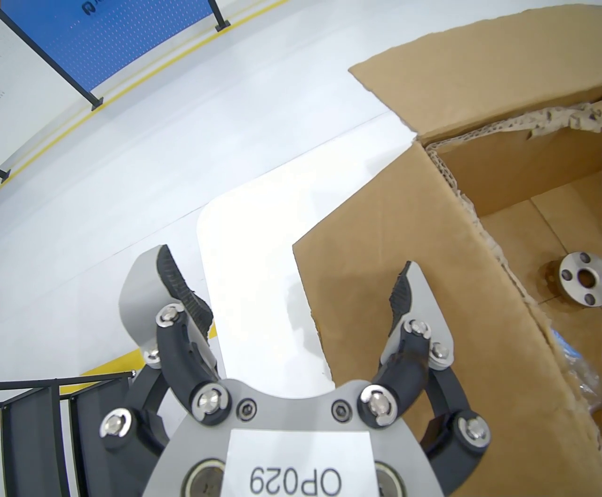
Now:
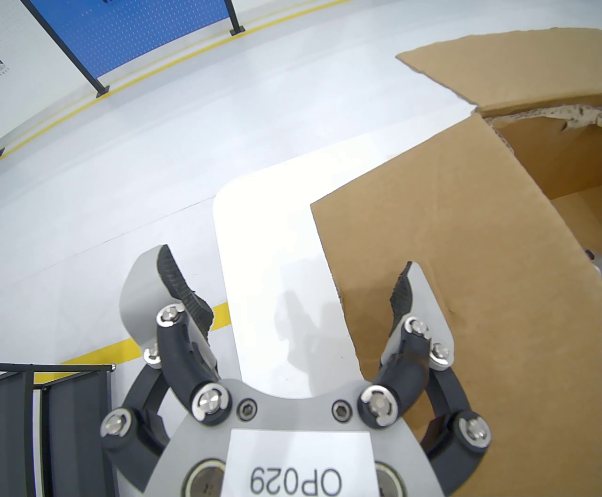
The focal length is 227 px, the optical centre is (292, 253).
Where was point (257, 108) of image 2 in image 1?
[249, 105]
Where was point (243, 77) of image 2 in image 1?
[232, 74]
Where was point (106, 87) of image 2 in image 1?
[100, 99]
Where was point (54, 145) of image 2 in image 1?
[57, 162]
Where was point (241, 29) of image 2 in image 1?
[227, 24]
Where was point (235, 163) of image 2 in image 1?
[231, 164]
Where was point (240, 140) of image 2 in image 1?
[234, 140]
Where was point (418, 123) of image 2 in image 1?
[396, 120]
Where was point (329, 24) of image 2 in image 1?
[315, 8]
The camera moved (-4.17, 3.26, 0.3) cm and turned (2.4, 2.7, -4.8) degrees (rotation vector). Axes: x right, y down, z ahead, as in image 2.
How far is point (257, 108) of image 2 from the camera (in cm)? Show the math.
In image 1: (249, 105)
Lens distortion: small
With the camera's turn undone = (249, 105) rotated by (-2.4, -2.7, 4.8) degrees = (251, 114)
Disparity in x = 251 - 257 = -6 px, too small to triangulate
Estimated depth ≈ 144.6 cm
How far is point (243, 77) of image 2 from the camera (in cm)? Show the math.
In image 1: (232, 74)
Lens distortion: too large to triangulate
Estimated depth ≈ 163.0 cm
